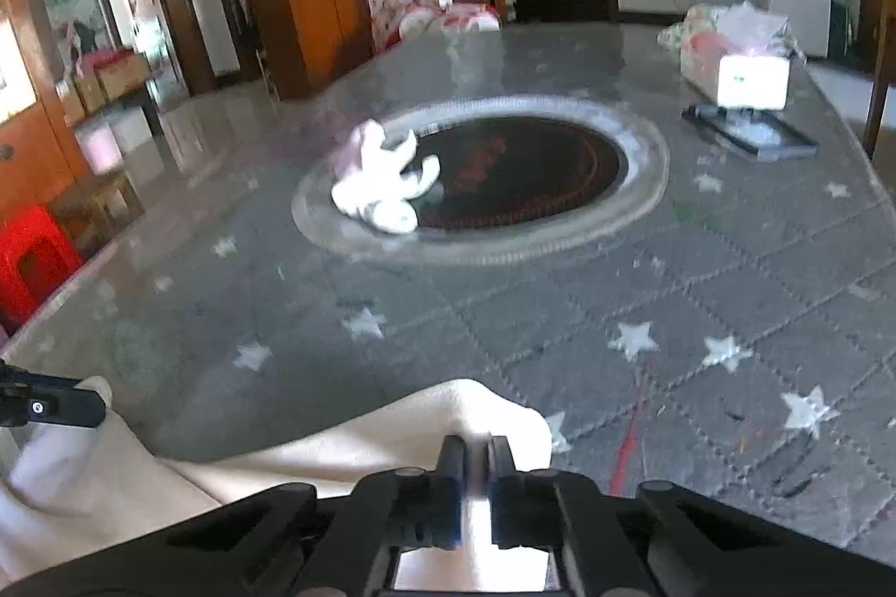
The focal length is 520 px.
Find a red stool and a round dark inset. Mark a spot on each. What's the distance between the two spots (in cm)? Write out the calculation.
Red stool: at (30, 256), depth ≈ 127.4 cm
Round dark inset: at (509, 170), depth ≈ 40.4 cm
Difference across the image ≈ 151.5 cm
Depth difference = 127.4 - 40.4 = 87.0 cm
Distance = sqrt(difference across the image^2 + depth difference^2) = sqrt(151.5^2 + 87.0^2) = 174.7 cm
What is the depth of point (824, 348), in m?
0.219
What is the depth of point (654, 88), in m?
0.515
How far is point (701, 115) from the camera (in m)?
0.431
